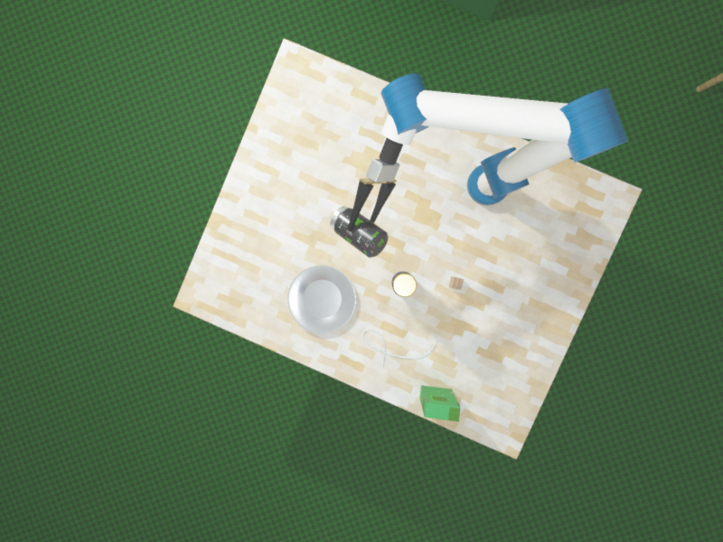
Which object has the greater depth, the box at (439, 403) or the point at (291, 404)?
point at (291, 404)
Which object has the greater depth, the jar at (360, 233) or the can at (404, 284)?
can
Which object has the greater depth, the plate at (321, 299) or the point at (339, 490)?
point at (339, 490)
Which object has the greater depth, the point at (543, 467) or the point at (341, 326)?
point at (543, 467)
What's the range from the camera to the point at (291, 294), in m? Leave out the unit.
1.37
